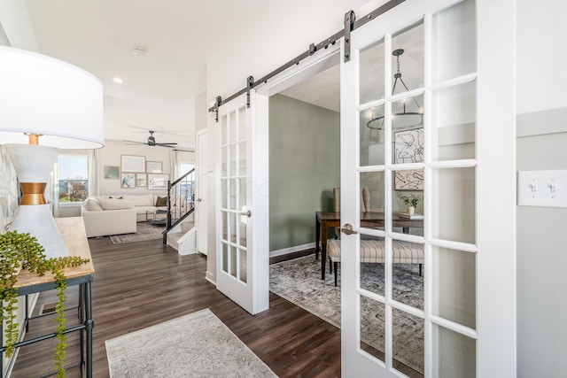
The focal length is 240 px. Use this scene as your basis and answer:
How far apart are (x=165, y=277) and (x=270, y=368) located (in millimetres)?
2113

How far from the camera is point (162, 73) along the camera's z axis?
129 inches

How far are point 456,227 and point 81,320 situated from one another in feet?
7.72

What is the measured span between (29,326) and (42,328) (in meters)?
0.14

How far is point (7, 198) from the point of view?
1597 mm

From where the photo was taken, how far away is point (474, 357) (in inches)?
39.0

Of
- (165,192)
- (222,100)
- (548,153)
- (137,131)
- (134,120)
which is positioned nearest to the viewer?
(548,153)

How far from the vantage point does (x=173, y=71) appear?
10.6ft

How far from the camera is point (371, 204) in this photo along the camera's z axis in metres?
1.35

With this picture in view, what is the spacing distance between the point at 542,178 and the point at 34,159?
198 cm

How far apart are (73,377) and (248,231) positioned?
1.45 m

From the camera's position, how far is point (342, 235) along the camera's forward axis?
1.45m

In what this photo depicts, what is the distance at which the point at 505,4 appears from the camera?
0.89m

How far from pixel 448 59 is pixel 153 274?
3.67 m

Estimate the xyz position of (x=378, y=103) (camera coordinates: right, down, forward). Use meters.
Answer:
(0.50, -0.45, 1.28)

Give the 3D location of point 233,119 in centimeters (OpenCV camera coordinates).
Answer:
(-52, -71, 250)

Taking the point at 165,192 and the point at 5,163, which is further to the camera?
the point at 165,192

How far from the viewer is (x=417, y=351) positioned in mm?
1138

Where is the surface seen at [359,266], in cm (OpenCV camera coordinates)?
(43, 44, 136)

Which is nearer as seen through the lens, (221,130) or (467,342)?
(467,342)

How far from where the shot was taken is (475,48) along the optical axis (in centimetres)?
98

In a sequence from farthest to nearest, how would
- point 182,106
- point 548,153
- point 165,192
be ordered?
point 165,192 → point 182,106 → point 548,153
